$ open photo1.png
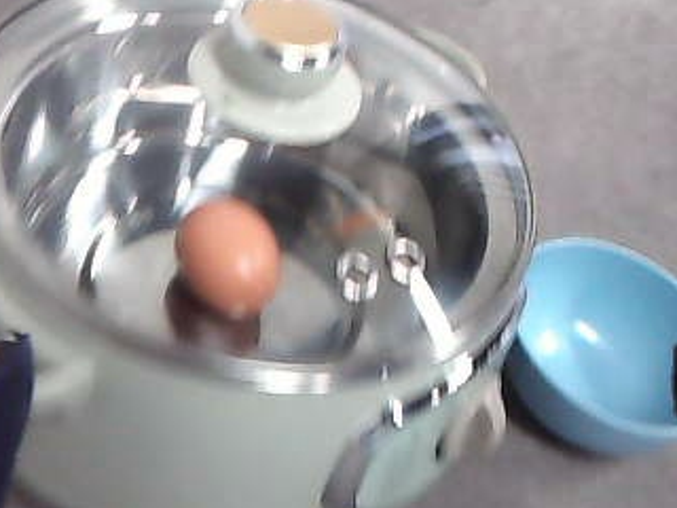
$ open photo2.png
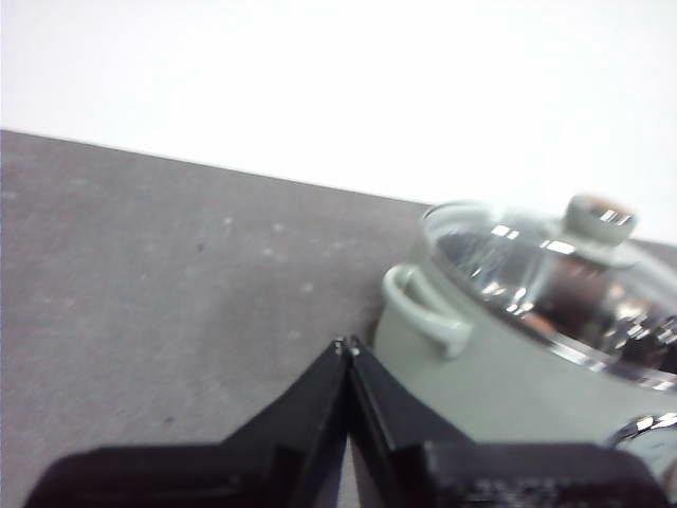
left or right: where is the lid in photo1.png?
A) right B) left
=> B
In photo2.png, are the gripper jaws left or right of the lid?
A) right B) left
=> B
